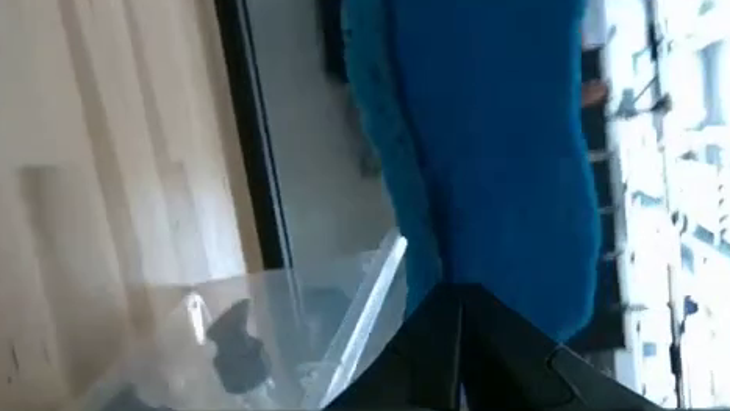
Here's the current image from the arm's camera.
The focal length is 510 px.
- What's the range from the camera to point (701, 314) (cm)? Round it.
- 335 centimeters
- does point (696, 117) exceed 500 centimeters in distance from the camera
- no
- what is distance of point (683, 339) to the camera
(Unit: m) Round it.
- 3.42 meters
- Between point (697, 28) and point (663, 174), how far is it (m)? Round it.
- 1.02 meters
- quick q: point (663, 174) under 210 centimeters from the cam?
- no
